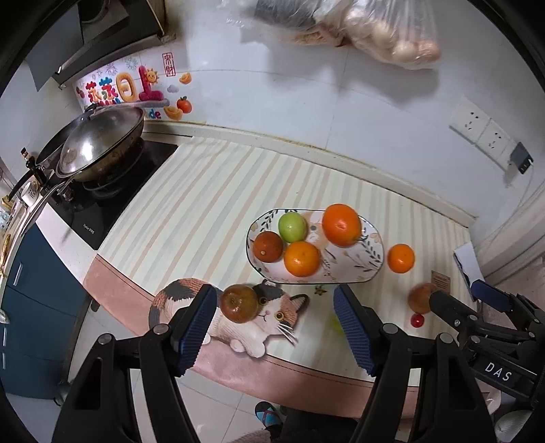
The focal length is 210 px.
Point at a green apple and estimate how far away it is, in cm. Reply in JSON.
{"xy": [292, 225], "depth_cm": 37.2}
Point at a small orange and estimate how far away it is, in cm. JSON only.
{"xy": [301, 256], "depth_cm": 34.0}
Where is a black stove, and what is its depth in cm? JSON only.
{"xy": [97, 203], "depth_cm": 44.5}
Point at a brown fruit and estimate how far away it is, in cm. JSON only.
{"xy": [239, 305], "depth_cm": 29.8}
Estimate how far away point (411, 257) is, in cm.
35.7
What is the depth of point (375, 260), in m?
0.380
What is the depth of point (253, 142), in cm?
55.5
